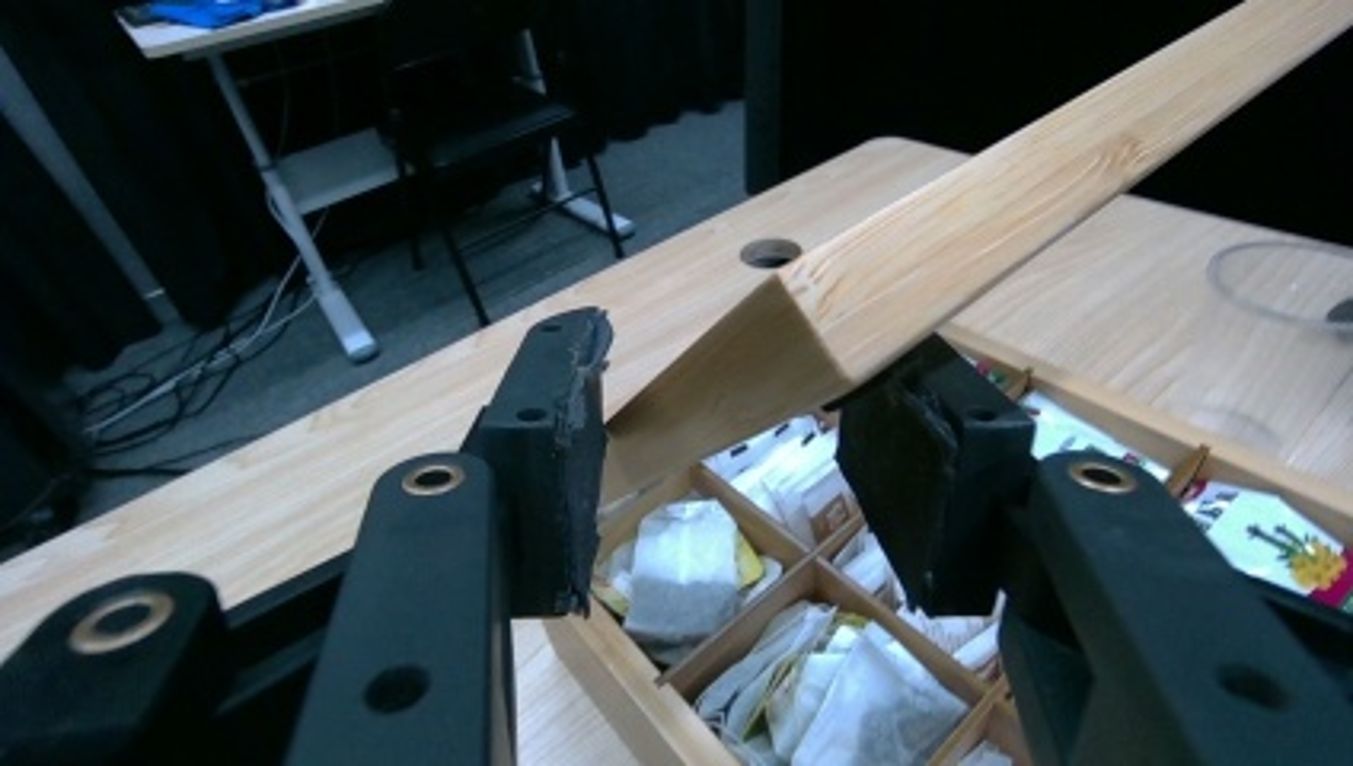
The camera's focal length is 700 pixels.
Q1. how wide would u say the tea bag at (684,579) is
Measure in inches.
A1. 1.5

